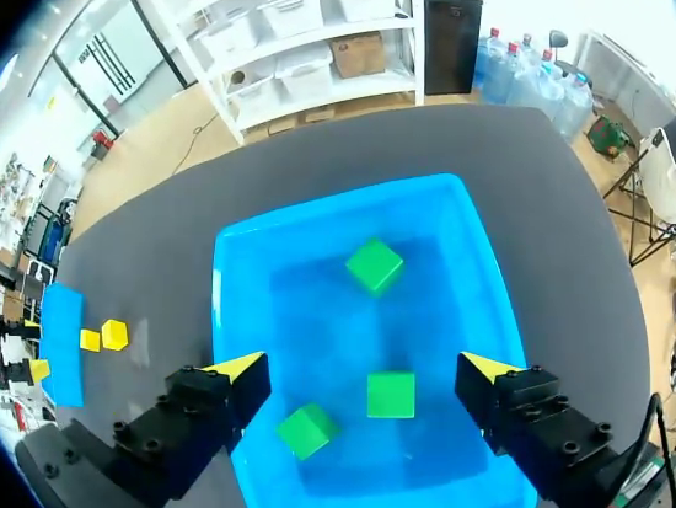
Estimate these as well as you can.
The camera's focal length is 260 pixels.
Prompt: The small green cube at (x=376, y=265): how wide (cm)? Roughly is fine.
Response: About 3 centimeters across.

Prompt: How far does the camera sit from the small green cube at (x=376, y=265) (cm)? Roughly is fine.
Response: It's about 18 centimeters away.

